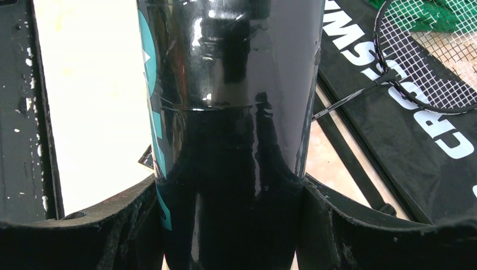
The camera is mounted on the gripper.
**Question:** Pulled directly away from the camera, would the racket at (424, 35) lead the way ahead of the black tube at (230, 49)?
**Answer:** yes

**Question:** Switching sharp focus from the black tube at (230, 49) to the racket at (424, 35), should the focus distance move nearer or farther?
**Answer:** farther

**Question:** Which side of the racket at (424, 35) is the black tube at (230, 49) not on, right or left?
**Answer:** right

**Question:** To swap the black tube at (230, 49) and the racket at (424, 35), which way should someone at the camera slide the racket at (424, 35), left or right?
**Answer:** left

